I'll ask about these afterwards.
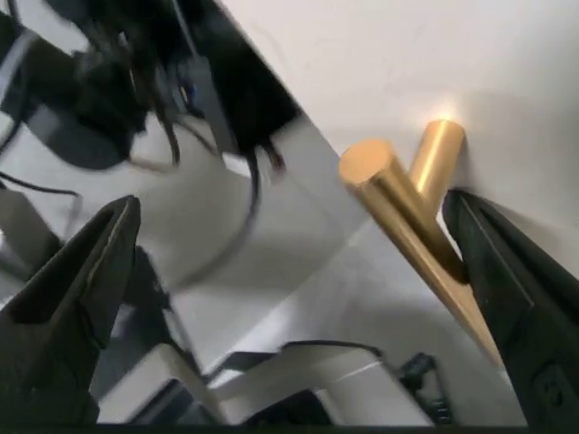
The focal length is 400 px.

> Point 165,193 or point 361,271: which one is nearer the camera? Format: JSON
{"value": "point 165,193"}
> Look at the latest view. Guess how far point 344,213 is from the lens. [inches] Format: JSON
{"value_in": 33.7}
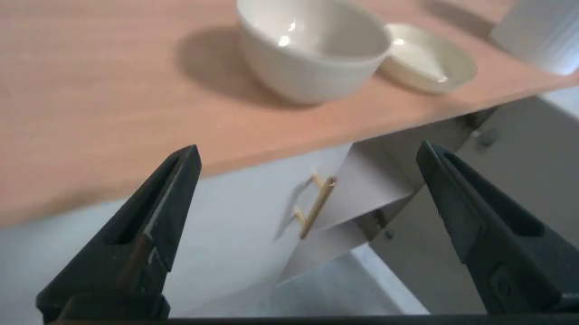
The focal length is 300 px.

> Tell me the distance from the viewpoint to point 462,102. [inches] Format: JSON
{"value_in": 15.7}
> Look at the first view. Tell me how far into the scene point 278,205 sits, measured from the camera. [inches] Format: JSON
{"value_in": 30.7}
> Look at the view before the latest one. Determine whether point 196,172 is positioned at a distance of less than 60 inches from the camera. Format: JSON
{"value": true}
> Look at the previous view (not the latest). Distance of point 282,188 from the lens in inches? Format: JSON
{"value_in": 30.5}
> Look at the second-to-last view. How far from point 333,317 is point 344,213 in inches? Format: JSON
{"value_in": 9.2}
